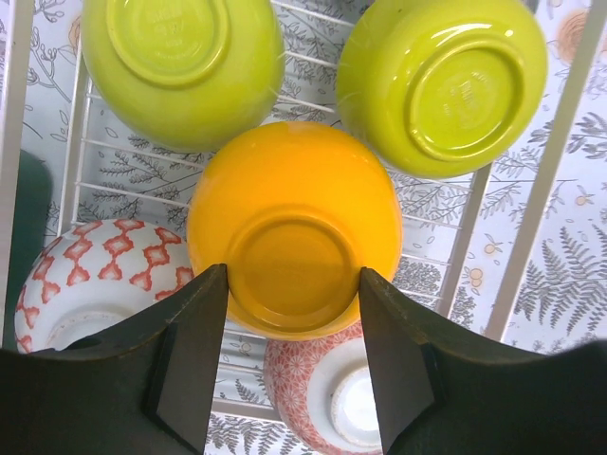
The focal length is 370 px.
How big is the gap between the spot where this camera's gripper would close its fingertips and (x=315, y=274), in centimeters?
1.1

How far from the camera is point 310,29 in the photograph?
26.5 centimetres

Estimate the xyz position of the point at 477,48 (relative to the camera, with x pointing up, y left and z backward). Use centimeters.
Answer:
(8.3, -8.3, -16.8)

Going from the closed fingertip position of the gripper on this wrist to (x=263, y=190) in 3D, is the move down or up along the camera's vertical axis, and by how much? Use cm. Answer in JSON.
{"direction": "up", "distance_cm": 3.4}

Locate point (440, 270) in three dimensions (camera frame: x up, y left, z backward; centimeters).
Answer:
(-3.3, -12.1, -31.0)

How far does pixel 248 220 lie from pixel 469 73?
0.413 feet

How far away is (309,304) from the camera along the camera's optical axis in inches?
5.79

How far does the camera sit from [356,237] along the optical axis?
0.484ft

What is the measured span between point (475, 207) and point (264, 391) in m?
0.223

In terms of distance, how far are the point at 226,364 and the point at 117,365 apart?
10.35 inches

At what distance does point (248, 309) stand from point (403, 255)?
0.188 m

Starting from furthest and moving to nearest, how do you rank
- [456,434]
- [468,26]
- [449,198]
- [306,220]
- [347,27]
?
1. [449,198]
2. [347,27]
3. [468,26]
4. [306,220]
5. [456,434]

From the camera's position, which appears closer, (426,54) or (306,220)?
(306,220)

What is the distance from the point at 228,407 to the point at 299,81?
264 mm

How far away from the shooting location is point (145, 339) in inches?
2.99

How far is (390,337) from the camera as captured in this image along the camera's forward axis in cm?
9.7

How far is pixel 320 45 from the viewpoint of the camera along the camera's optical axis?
10.55 inches

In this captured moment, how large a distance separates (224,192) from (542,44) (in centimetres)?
16.5

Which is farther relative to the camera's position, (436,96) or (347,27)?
(347,27)

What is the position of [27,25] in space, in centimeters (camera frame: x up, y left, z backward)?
(9.2, 12.0, -16.4)

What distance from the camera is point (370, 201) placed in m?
0.154

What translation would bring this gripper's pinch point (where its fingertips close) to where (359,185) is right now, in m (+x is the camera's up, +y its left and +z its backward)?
(0.037, -0.027, -0.003)

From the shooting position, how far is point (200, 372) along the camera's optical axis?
108mm

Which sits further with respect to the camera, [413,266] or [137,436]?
[413,266]

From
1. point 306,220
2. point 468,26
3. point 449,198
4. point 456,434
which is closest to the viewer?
point 456,434

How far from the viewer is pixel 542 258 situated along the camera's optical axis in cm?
31.7

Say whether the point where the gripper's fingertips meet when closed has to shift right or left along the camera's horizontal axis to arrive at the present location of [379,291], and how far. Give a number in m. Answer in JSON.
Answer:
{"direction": "right", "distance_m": 0.027}
